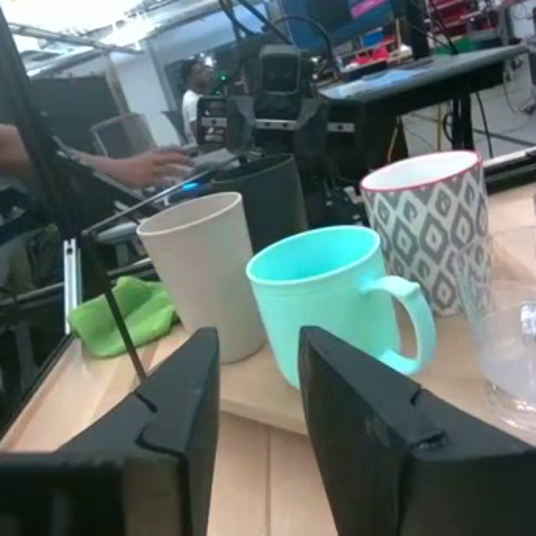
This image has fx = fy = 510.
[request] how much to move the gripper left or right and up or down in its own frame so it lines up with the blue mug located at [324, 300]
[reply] 5.4 cm to the right, 6.8 cm down
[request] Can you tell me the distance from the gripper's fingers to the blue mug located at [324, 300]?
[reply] Roughly 18.7 cm
